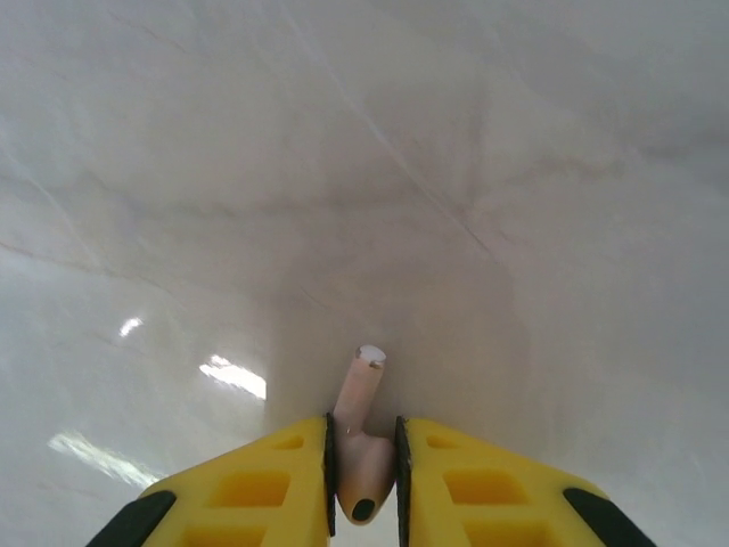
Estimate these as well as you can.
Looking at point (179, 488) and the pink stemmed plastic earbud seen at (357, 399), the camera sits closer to point (179, 488).
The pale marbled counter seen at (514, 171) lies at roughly 7.7 cm from the camera.
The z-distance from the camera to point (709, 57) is 7.0 cm.
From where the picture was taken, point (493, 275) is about 8.2 cm away.
